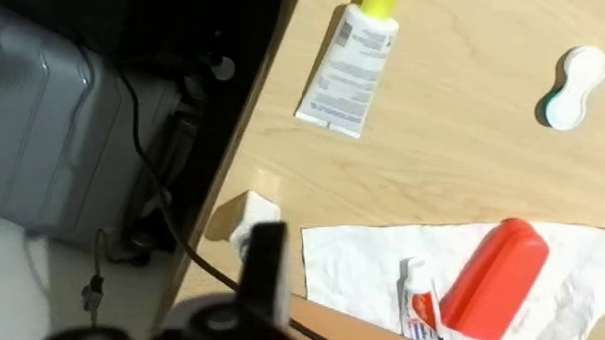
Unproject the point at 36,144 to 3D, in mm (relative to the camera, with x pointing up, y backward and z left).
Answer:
(42, -1217, 427)

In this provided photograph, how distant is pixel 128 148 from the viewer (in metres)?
1.24

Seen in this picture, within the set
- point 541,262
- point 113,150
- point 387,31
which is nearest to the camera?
point 387,31

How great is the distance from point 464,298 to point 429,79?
0.662 ft

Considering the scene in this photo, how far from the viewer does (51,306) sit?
48.37 inches

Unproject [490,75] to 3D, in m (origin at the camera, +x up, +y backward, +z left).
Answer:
(0.074, -0.559, -0.146)

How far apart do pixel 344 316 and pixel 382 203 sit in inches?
4.53

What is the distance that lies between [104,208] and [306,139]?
0.79m

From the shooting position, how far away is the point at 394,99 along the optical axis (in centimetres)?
56.4

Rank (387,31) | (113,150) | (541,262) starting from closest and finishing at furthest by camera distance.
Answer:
(387,31) < (541,262) < (113,150)

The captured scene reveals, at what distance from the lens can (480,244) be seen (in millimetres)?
615

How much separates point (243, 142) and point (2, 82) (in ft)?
2.41

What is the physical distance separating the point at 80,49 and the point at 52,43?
0.04 m

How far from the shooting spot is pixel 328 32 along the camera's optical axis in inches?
21.63

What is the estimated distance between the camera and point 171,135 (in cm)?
128.7

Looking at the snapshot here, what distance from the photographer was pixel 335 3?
1.780 ft

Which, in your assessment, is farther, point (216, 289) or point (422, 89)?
point (216, 289)

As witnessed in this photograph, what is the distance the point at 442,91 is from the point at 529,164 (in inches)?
3.82

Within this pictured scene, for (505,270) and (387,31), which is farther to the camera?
(505,270)

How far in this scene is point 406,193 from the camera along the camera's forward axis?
595 mm

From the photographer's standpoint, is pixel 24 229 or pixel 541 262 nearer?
pixel 541 262

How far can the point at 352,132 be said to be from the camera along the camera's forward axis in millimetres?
573

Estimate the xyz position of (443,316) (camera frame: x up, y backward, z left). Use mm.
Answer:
(-131, -646, -127)
